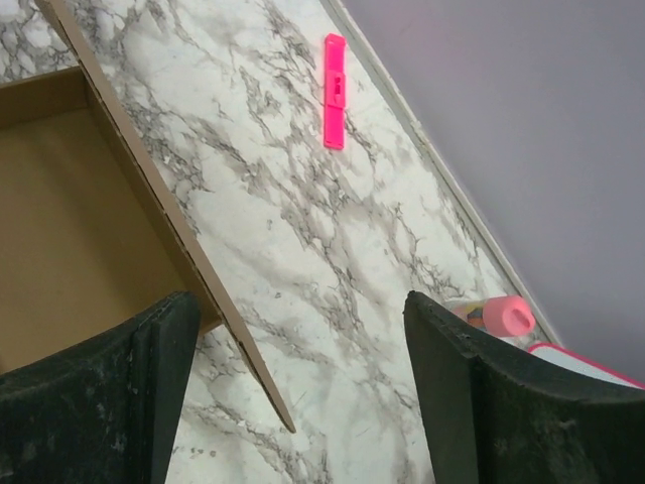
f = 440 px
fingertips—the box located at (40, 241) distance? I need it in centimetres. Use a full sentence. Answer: The gap from the gripper tips to the box located at (40, 241) is around 34.7 cm.
